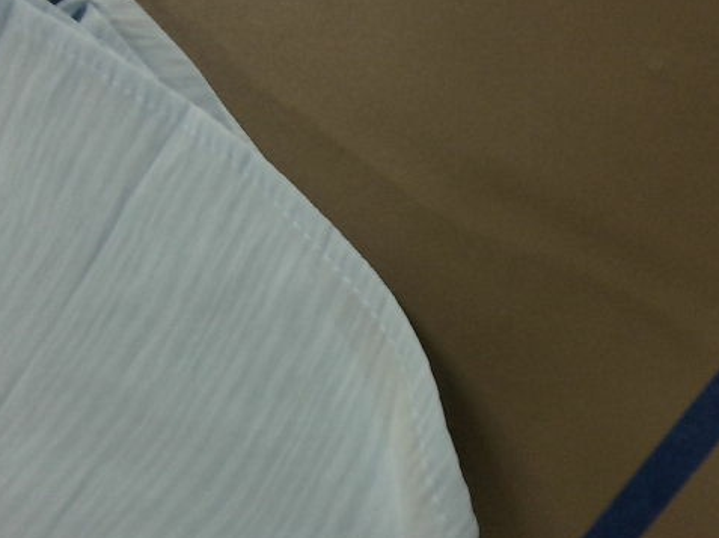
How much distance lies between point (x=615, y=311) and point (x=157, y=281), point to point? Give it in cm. 11.7cm
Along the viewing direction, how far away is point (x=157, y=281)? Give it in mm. 187mm
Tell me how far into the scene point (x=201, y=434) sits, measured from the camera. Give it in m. 0.184m
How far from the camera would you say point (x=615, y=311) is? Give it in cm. 16.8cm
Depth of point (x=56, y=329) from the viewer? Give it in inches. 7.5in
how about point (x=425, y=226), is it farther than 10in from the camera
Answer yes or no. no
